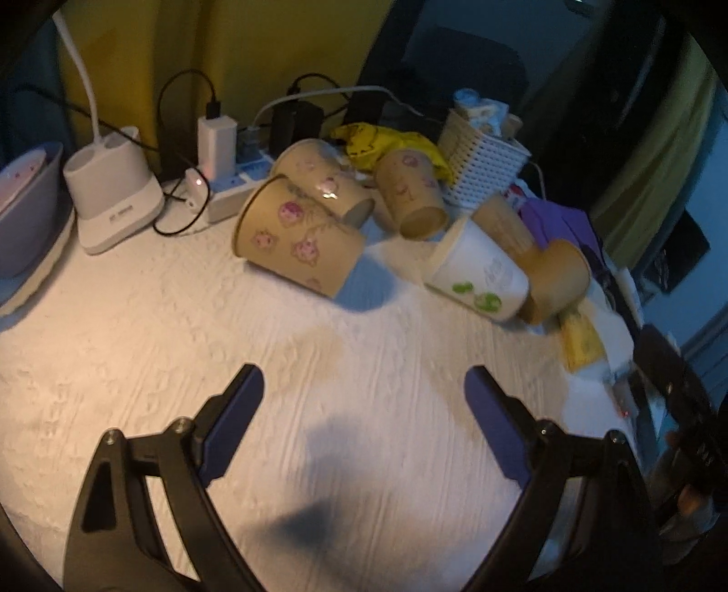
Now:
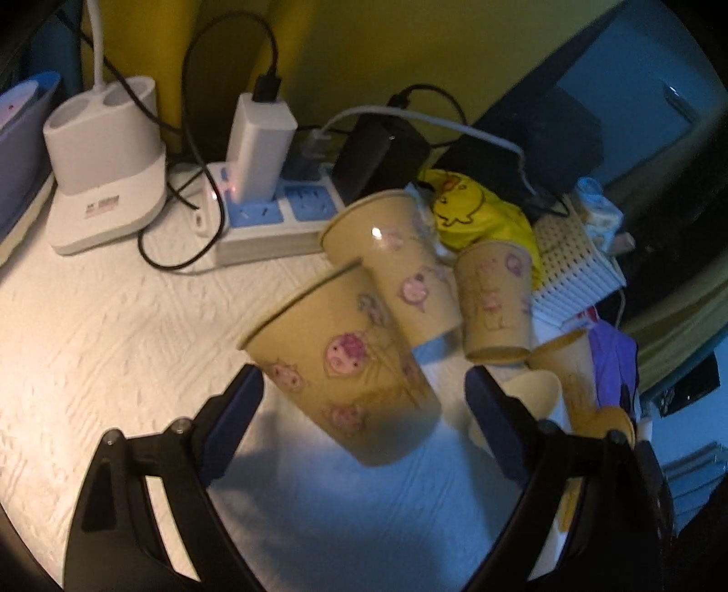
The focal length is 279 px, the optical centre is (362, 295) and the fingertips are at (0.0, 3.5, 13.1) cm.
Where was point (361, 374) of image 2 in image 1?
[302, 219]
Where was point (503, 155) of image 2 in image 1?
[376, 97]
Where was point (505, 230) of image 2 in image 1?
[400, 144]
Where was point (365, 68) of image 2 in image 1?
[267, 78]
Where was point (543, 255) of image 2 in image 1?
[449, 158]
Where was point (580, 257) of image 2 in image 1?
[473, 144]
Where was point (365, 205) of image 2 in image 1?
[287, 153]
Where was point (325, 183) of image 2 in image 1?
[266, 159]
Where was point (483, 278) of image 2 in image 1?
[391, 177]
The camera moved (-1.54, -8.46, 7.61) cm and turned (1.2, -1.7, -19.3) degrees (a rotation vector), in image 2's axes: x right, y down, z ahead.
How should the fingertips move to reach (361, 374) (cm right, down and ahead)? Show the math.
Match in image 1: (302, 219)
Lens distortion: small
Corrected for the turn = (302, 219) rotated by (-1.2, 1.7, 19.3) degrees = (338, 211)
Disparity in y = 211 − 374 = -163 px
Pixels from centre = 211 − 295 = -84 px
Depth = (focal length × move down − pixels from centre × move ahead) / disparity = (279 × (-8.46) − (-84) × 7.61) / (-163) = (-2360.34 − (-639.24)) / (-163) = -1721.1 / (-163) = 10.6 cm
Right of the camera = (x − centre x) × depth / focal length = (361 − 362) × 10.6 / 279 = 0.0 cm
Down from the camera = (y − centre y) × depth / focal length = (374 − 295) × 10.6 / 279 = 3.0 cm
Offset = (right, down, depth) − fingertips = (0.0, 3.0, 10.6) − (0.0, 3.5, 13.1) = (0.0, -0.5, -2.5) cm
Would the fingertips close on that exact spot? yes
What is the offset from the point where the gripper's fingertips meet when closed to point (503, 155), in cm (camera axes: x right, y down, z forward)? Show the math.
Match in image 1: (376, 97)
Lens distortion: too large to triangulate
Depth ≈ 24.7 cm
Right of the camera ≈ 15.3 cm
Down from the camera ≈ -15.2 cm
Offset = (right, down, depth) − fingertips = (15.3, -15.2, 24.7) − (0.0, 3.5, 13.1) = (15.3, -18.7, 11.6) cm
Would the fingertips close on that exact spot? no
